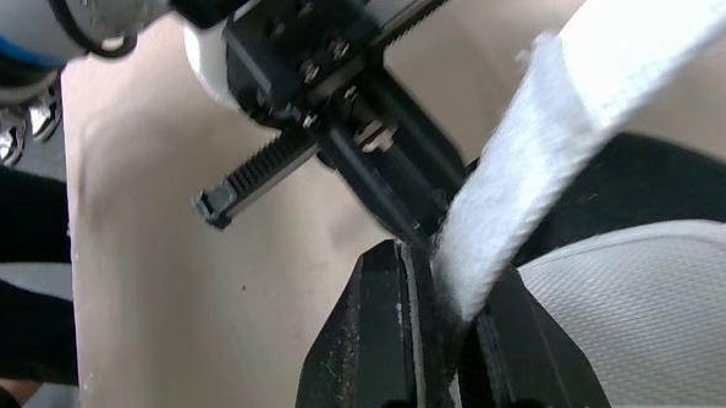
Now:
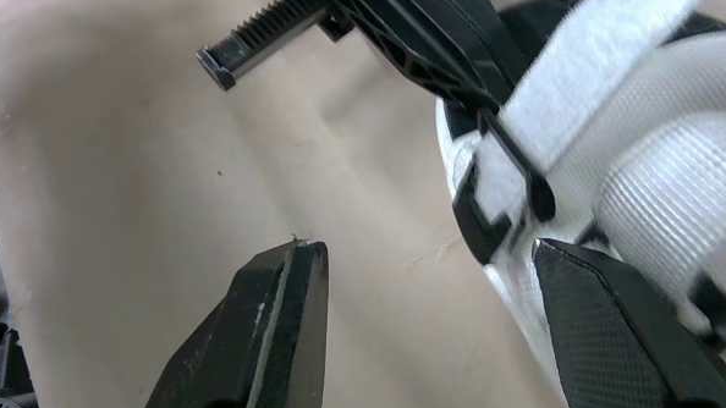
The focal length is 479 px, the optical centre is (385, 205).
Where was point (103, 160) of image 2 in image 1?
[158, 262]
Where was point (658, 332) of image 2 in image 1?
on the gripper
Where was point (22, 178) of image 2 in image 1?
[102, 271]
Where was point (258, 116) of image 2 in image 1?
[283, 232]
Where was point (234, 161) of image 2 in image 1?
[257, 277]
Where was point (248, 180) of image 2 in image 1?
[266, 298]
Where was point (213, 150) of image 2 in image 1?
[242, 263]
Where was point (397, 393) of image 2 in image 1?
out of view
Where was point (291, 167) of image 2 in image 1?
[304, 291]
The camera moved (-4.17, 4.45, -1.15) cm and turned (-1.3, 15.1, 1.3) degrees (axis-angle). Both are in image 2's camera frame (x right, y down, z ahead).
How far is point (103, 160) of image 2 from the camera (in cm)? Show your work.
Match in image 1: (158, 262)
Lens distortion: small
With the camera's turn undone = (158, 262) rotated by (1.3, -15.1, -1.3) degrees = (-21, 268)
Parallax in x = -21 - 103 = -124 px
Pixels from centre = -21 - 385 = -406 px
Depth = (focal length * move right - pixels from centre * move ahead) / parallax = (479 * (-4.17) - (-406) * (-1.15)) / (-124) = (-1997.43 - 466.9) / (-124) = -2464.33 / (-124) = 19.9 cm
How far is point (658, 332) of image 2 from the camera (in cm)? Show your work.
Match in image 1: it moves with the camera, so can't triangulate
Depth: about 6.6 cm
